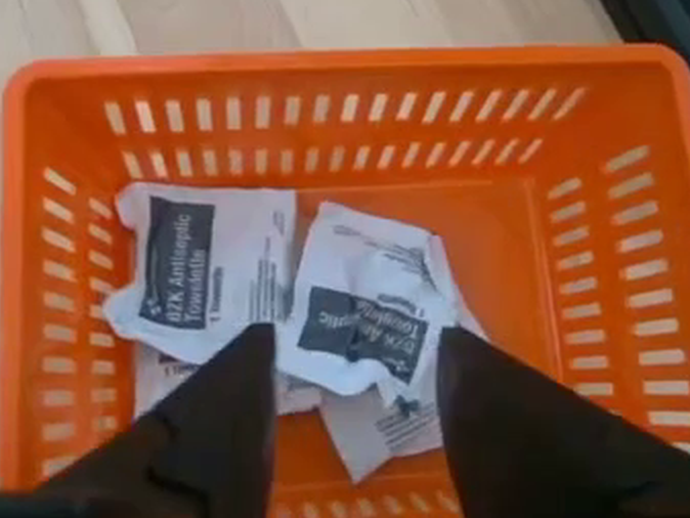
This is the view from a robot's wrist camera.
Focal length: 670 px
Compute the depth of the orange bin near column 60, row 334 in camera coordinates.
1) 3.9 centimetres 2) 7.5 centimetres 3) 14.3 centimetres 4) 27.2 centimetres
3) 14.3 centimetres
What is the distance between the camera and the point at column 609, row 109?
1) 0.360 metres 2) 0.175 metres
2) 0.175 metres
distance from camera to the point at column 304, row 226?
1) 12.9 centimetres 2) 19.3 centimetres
2) 19.3 centimetres
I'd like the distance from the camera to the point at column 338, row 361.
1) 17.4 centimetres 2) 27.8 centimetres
1) 17.4 centimetres
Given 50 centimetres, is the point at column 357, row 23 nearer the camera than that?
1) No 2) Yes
2) Yes
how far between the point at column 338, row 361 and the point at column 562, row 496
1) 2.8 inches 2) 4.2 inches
2) 4.2 inches
